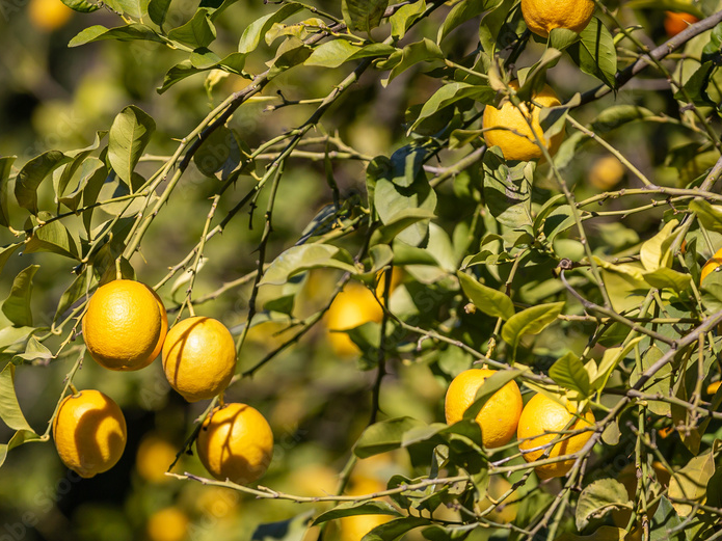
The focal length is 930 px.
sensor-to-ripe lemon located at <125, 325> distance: 722 millimeters
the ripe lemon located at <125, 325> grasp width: 64 millimeters
